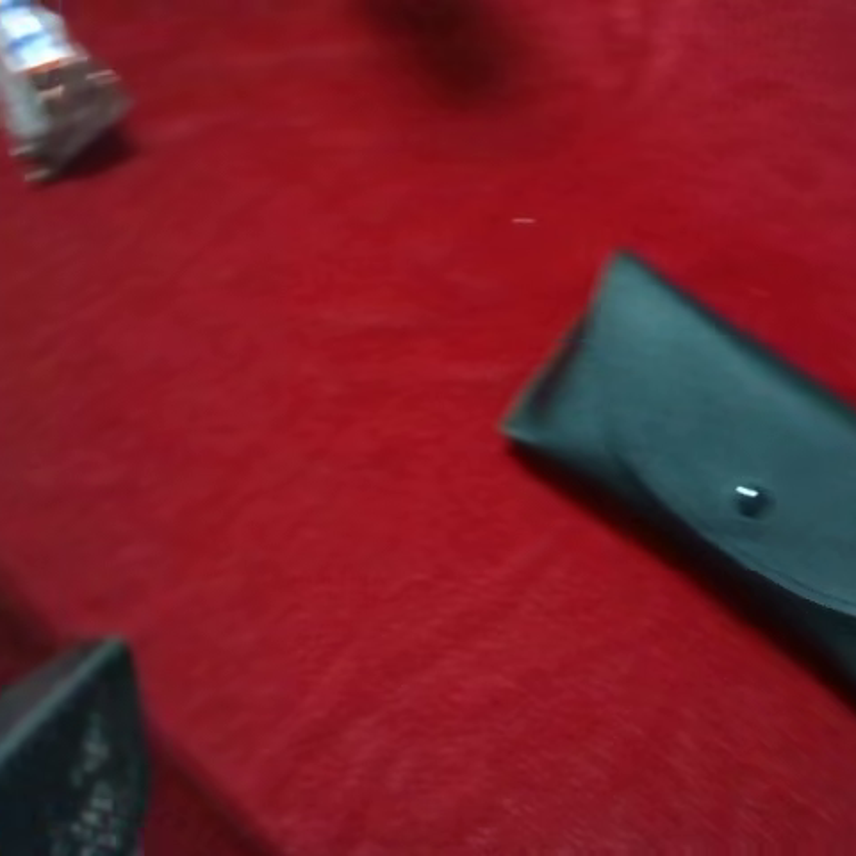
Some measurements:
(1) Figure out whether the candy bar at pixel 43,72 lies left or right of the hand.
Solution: left
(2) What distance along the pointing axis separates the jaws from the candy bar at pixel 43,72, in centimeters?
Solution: 31.0
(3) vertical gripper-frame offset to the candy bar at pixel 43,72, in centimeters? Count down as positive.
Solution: -4.1
